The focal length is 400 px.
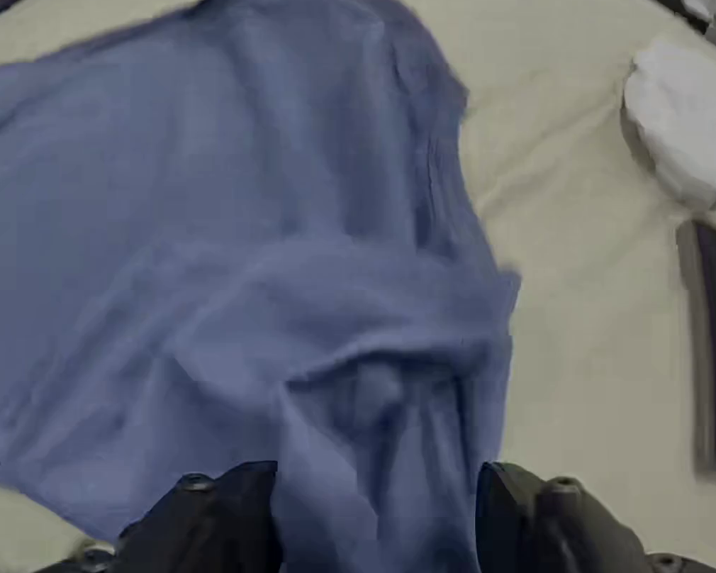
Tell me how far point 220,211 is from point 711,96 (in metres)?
0.463

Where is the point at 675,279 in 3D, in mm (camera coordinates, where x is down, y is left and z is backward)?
(-4, -177, -178)

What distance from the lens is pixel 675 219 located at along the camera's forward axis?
0.202m

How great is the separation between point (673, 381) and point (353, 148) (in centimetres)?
20.9

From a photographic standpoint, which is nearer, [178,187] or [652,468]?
[652,468]

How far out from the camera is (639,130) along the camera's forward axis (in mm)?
231

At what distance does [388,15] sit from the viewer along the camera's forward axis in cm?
32.3

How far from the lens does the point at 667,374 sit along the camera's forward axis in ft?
0.492

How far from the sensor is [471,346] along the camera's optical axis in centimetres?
12.6

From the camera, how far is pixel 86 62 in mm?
331

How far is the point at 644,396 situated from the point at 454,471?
0.104 m

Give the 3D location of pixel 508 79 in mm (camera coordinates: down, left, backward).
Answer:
(-167, -119, -283)

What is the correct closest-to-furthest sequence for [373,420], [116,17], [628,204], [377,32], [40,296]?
[373,420] → [40,296] → [628,204] → [377,32] → [116,17]

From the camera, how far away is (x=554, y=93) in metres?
0.272

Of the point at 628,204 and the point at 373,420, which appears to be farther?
the point at 628,204

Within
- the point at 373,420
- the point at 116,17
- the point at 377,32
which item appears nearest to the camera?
the point at 373,420

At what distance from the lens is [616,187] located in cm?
21.5

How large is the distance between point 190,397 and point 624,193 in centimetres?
25.6

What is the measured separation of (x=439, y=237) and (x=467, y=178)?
0.055m

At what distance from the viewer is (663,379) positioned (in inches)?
5.86

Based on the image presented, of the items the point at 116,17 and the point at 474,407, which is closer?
the point at 474,407

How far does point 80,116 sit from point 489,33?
1.275ft

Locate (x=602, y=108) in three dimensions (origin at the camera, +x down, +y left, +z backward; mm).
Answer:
(-143, -193, -261)
